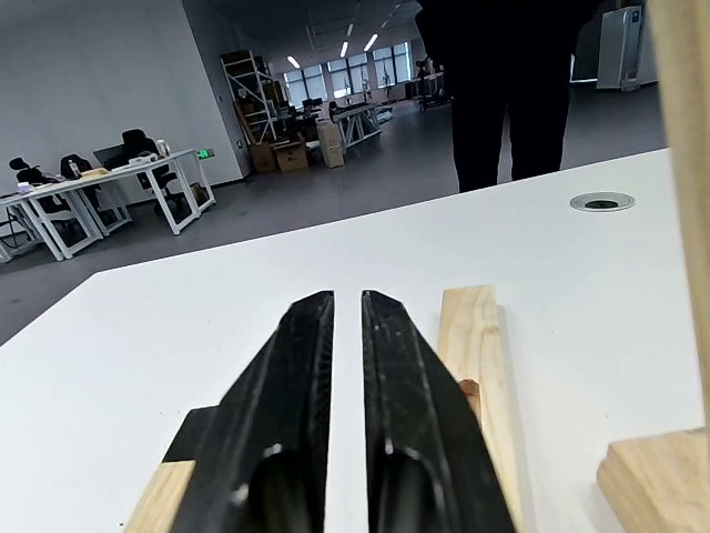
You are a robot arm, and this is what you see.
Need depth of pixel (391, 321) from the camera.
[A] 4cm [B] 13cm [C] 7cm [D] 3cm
C

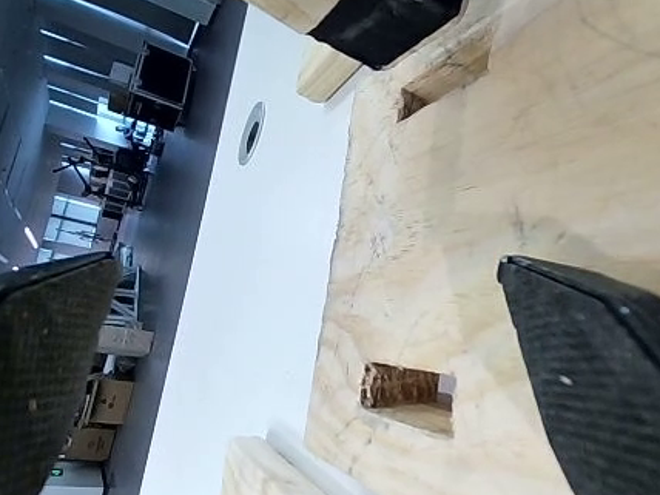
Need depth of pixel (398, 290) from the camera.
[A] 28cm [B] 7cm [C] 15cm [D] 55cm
C

